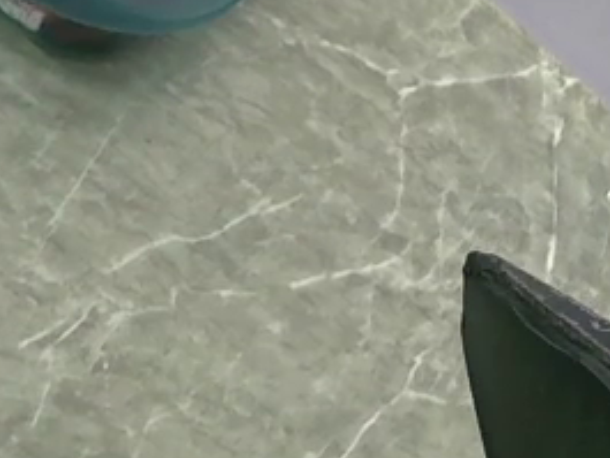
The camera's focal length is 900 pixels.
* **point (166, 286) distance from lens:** 432 mm.
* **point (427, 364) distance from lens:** 508 mm.
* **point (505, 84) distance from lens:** 661 mm.
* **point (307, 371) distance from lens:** 459 mm.
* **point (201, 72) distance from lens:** 500 mm.
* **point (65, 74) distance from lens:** 447 mm.
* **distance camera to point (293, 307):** 470 mm.
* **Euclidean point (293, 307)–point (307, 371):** 34 mm.
